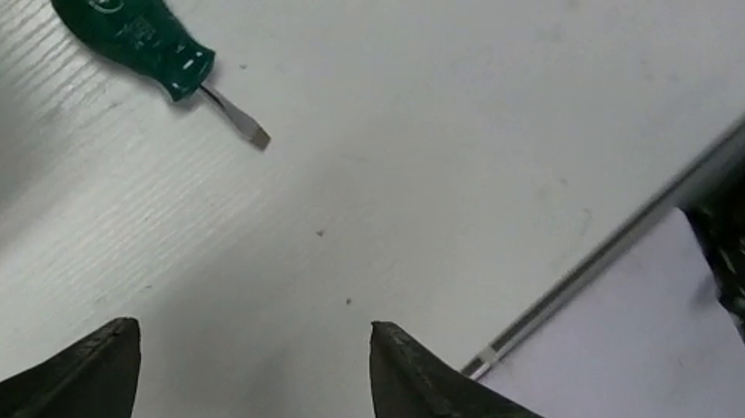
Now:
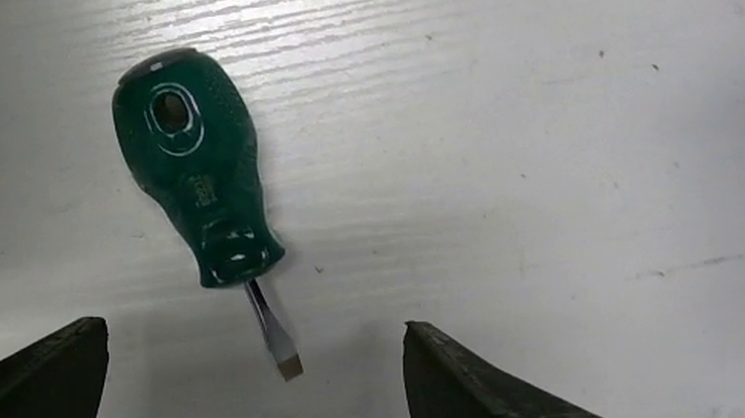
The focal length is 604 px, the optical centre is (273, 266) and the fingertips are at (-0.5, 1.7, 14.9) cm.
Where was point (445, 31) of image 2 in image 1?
out of view
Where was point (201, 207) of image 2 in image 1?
[145, 43]
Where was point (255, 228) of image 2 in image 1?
[185, 42]
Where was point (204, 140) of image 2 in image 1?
out of view
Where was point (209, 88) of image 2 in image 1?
out of view
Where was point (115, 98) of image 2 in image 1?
out of view
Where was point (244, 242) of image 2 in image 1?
[185, 53]
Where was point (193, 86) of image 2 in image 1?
out of view
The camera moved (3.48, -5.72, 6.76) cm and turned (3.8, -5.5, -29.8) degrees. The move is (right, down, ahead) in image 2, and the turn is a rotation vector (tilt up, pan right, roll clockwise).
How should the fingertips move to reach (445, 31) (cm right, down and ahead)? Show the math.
Same point in image 1: out of view, so can't triangulate
Depth by eye ≈ 17.0 cm
Right of the camera = (x − centre x) × depth ÷ focal length = (445 − 273) × 17.0 ÷ 604 = 4.8 cm
Down from the camera = (y − centre y) × depth ÷ focal length = (31 − 266) × 17.0 ÷ 604 = -6.6 cm
Offset = (right, down, depth) − fingertips = (4.8, -6.6, 17.0) − (-0.5, 1.7, 14.9) = (5.3, -8.3, 2.1) cm
If I closed now, would that point be between the fingertips? no
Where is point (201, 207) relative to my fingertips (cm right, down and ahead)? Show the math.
Same point in image 1: (145, 43)
Lens distortion: small
Corrected for the turn = (145, 43) rotated by (-3.8, 5.5, 29.8) degrees = (317, 69)
Disparity in y = 69 − 207 = -138 px
Pixels from centre = 69 − 266 = -197 px
Depth = (focal length × move down − pixels from centre × move ahead) ÷ disparity = (604 × (-5.72) − (-197) × 6.76) ÷ (-138) = (-3454.88 − (-1331.72)) ÷ (-138) = -2123.16 ÷ (-138) = 15.4 cm
Right of the camera = (x − centre x) × depth ÷ focal length = (201 − 273) × 15.4 ÷ 604 = -1.8 cm
Down from the camera = (y − centre y) × depth ÷ focal length = (207 − 266) × 15.4 ÷ 604 = -1.5 cm
Offset = (right, down, depth) − fingertips = (-1.8, -1.5, 15.4) − (-0.5, 1.7, 14.9) = (-1.3, -3.2, 0.5) cm
If I closed now, would that point be between the fingertips? no
